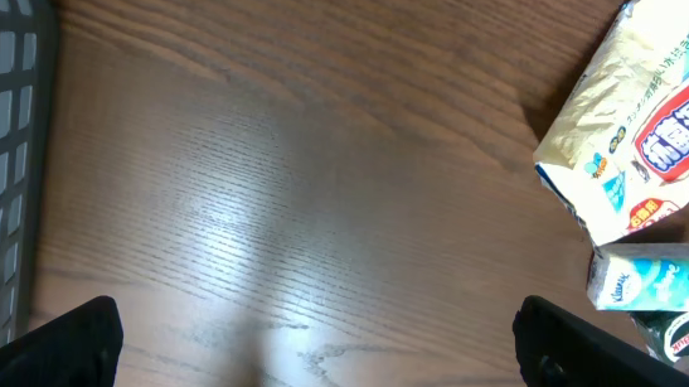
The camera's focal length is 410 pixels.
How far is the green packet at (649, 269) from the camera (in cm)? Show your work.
Real size ~ 5.3 cm
Edge pixels: (649, 245), (649, 310)
Size in the image = 310 - 245 = 65 px
Distance = focal length * real size / size in the image = 410 * 5.3 / 65 = 33.4 cm
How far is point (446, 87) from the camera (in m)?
0.30
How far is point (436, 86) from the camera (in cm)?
29.9
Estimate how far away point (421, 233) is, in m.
0.34
